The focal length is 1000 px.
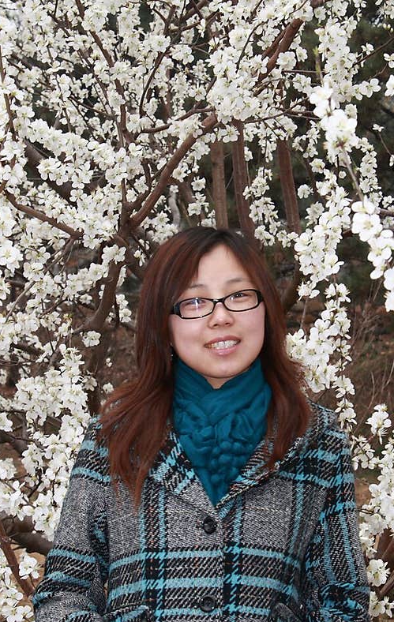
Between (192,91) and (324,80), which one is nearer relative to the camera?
(324,80)

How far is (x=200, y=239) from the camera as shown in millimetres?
2079

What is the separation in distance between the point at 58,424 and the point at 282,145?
1522mm

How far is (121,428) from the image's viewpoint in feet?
6.65

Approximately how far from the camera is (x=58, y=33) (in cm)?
419

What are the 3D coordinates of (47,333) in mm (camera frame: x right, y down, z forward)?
(-726, 110, 4874)

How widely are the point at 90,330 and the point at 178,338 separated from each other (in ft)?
5.85

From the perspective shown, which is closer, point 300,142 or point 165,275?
point 165,275

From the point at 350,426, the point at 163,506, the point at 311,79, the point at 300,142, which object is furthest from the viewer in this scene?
the point at 300,142

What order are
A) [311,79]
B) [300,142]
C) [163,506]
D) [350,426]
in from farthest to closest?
[300,142], [311,79], [350,426], [163,506]

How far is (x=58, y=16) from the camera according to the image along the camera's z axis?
4038 millimetres

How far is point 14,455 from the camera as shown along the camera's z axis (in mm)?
9367

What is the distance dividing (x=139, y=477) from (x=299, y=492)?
0.33 meters

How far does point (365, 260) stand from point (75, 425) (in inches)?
244

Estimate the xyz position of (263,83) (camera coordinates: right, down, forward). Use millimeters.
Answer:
(197, -674, 3018)

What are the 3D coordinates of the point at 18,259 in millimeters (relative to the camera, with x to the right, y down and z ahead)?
(-435, -125, 2454)

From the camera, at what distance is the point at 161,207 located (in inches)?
196

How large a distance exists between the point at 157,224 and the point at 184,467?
2.74m

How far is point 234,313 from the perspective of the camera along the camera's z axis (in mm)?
2023

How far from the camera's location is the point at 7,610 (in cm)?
260

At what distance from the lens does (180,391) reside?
2072 millimetres

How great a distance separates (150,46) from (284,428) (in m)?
2.31

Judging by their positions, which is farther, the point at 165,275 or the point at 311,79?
the point at 311,79
